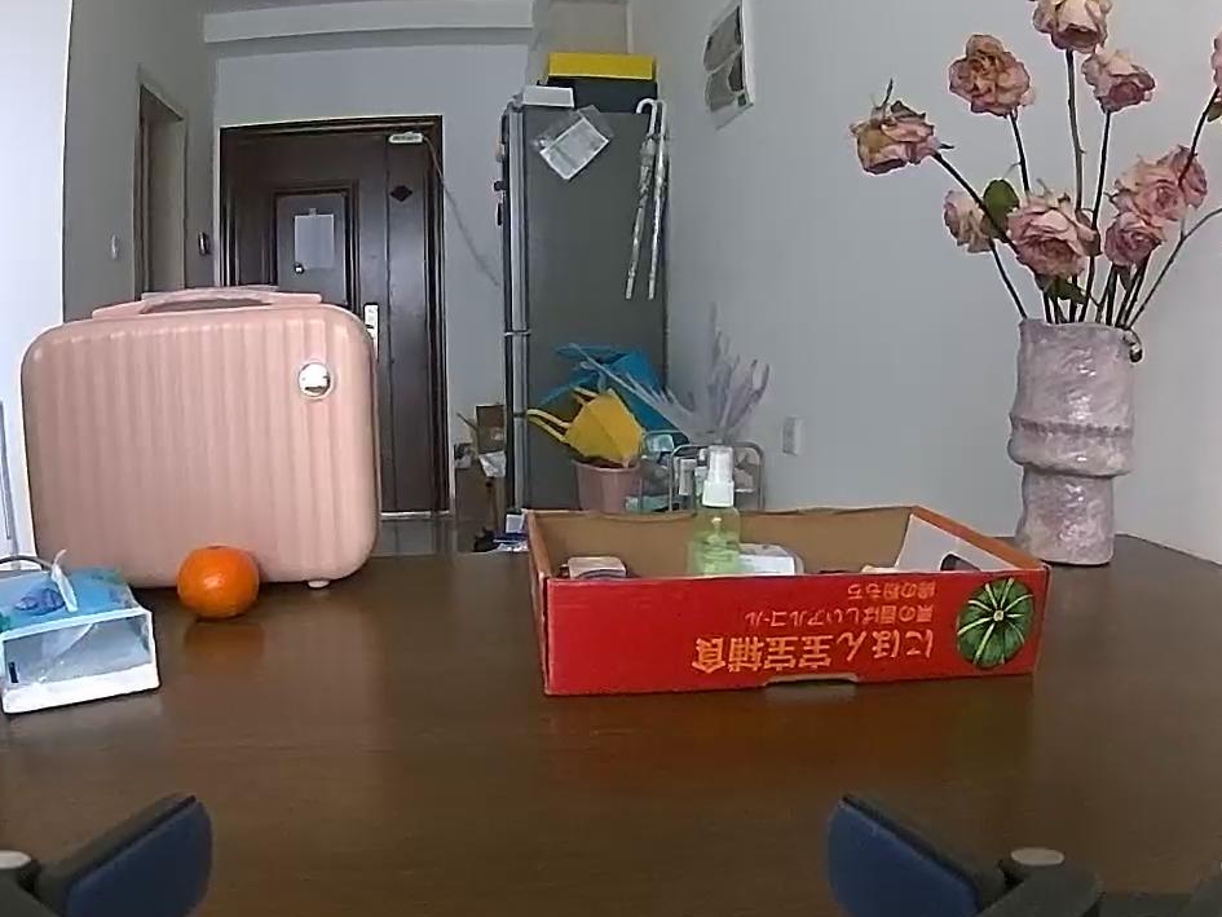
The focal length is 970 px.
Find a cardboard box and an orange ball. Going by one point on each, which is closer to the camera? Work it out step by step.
Cardboard box: at (660, 631), depth ~ 55.5 cm
Orange ball: at (221, 580), depth ~ 71.2 cm
Comparison: 55.5 < 71.2
Closer to the camera: cardboard box
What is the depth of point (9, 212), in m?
2.588
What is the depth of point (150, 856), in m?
0.114
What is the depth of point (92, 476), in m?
0.752
